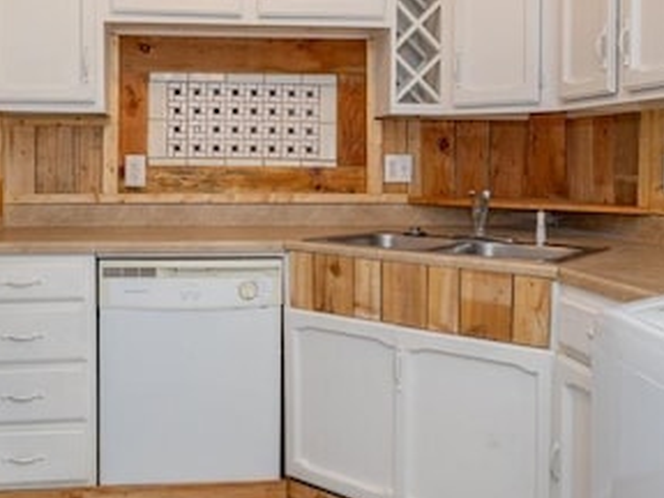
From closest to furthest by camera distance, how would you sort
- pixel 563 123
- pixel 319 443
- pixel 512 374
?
pixel 512 374 < pixel 319 443 < pixel 563 123

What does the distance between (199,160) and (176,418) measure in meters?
1.05

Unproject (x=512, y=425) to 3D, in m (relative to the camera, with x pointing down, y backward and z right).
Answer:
(0.46, -2.09, 0.47)

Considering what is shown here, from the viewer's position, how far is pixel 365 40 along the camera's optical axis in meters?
2.98

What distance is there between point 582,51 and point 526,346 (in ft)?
3.12

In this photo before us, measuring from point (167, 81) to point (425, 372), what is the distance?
60.1 inches

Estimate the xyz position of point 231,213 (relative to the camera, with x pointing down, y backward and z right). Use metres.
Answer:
(-0.15, -2.96, -0.40)

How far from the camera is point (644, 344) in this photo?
1.16 metres

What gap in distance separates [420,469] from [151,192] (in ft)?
4.79

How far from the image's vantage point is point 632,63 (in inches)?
82.4

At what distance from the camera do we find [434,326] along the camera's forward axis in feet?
7.20

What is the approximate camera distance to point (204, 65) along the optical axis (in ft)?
9.58

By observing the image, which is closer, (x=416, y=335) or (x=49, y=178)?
(x=416, y=335)

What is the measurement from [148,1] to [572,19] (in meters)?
1.41

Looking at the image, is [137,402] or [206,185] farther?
[206,185]

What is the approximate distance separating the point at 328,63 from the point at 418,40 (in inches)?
15.2

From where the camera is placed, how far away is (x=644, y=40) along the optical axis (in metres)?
2.04

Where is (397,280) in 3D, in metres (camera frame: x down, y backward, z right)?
(0.09, -2.25, 0.19)

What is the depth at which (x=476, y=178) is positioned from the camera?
3120 mm

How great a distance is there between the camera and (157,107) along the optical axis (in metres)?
2.91

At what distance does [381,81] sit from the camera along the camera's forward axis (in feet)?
9.49

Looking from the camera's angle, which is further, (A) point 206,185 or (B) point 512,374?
(A) point 206,185

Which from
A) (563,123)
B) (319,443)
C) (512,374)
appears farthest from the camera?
(563,123)
